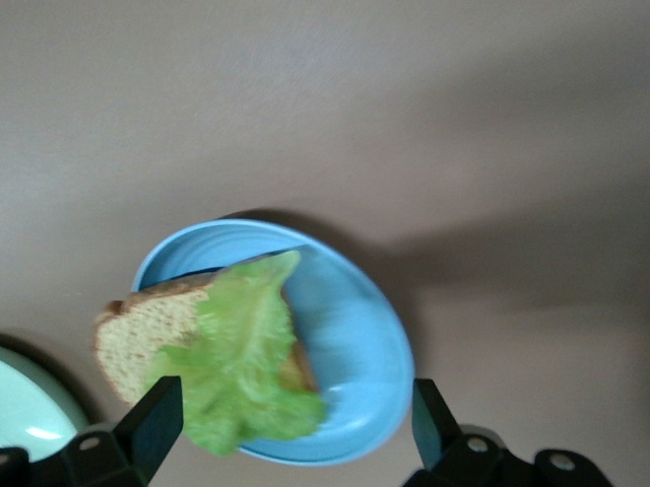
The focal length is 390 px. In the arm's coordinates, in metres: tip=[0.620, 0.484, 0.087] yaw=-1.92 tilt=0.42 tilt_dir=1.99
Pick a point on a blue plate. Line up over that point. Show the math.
Blue plate: pixel (356, 325)
Going straight down, the gripper lands at: (349, 293)
Offset right in the image: about 0.005 m
Offset up in the image: about -0.023 m
Image right, in the arm's axes = (cos(yaw), sin(yaw)) = (cos(-1.92), sin(-1.92)) = (-0.342, -0.940)
Image up, in the arm's axes = (-sin(yaw), cos(yaw)) = (0.940, -0.342)
Move = offset right * image right + offset up * image up = 0.005 * (-0.342, -0.940) + (-0.023) * (0.940, -0.342) = (-0.023, 0.003) m
Target = tip + move = (0.620, 0.484) + (-0.023, 0.003) = (0.597, 0.487) m
Length of the move = sqrt((-0.023)^2 + 0.003^2) = 0.023 m
Lined up already (within 0.02 m)? 0.023 >= 0.02, so no
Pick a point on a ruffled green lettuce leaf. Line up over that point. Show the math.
Ruffled green lettuce leaf: pixel (239, 370)
Going straight down, the gripper lands at: (349, 293)
Offset right in the image: about -0.058 m
Offset up in the image: about -0.042 m
Image right, in the arm's axes = (cos(yaw), sin(yaw)) = (cos(-1.92), sin(-1.92)) = (-0.342, -0.940)
Image up, in the arm's axes = (-sin(yaw), cos(yaw)) = (0.940, -0.342)
Move = offset right * image right + offset up * image up = -0.058 * (-0.342, -0.940) + (-0.042) * (0.940, -0.342) = (-0.020, 0.069) m
Target = tip + move = (0.620, 0.484) + (-0.020, 0.069) = (0.600, 0.553) m
Length of the move = sqrt((-0.020)^2 + 0.069^2) = 0.072 m
Lined up already (within 0.02 m)? 0.072 >= 0.02, so no
